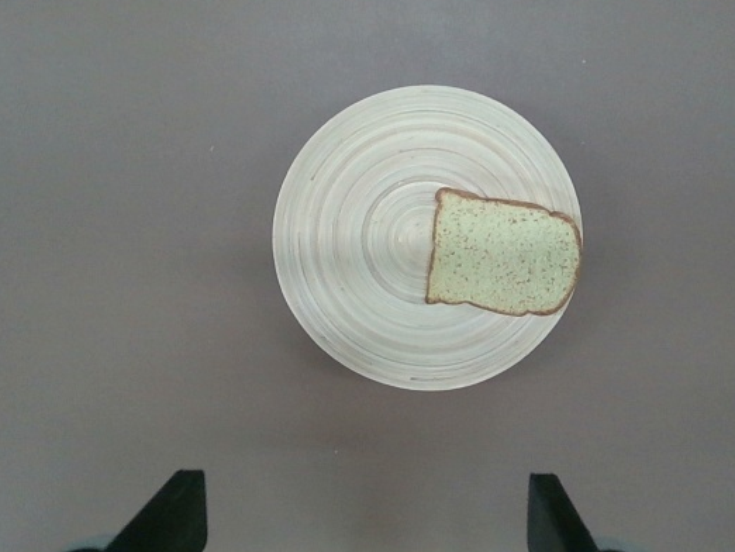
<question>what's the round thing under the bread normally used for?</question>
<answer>serving or holding food</answer>
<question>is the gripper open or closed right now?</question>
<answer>it's open</answer>
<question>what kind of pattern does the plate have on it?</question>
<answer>it has thin circular rings going around its center.</answer>
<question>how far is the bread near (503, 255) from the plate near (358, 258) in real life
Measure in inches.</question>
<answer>About 6 inches.</answer>
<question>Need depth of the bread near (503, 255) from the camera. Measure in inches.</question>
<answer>About 20 inches.</answer>
